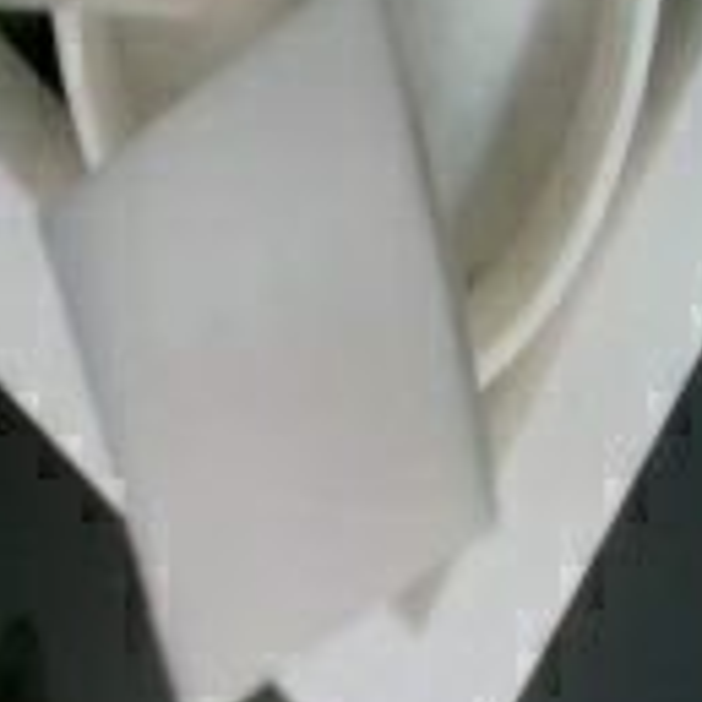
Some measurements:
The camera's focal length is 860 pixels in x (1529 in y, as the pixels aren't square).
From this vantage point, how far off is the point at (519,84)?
Roughly 16.4 cm.
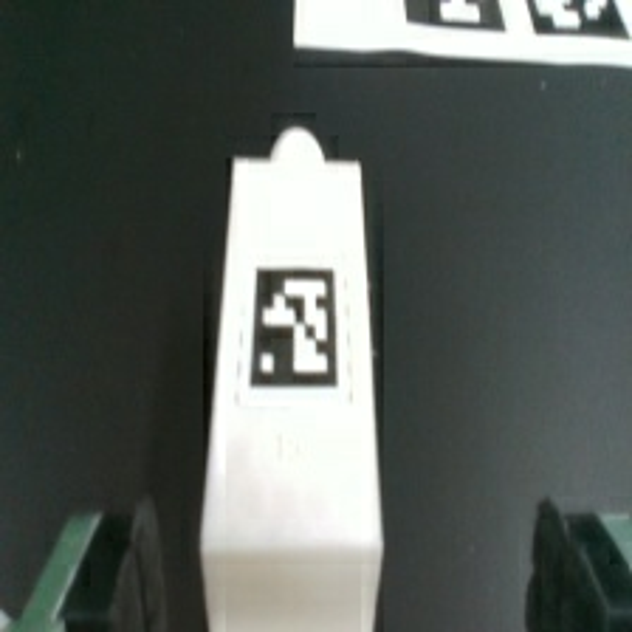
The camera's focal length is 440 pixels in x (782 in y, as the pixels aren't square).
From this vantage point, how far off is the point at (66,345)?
Roughly 14.1 cm.
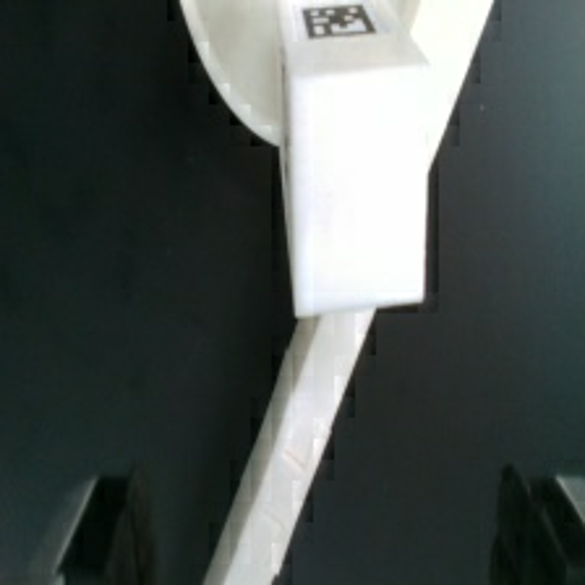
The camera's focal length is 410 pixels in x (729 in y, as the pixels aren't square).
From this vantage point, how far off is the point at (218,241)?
Roughly 19.9 cm.
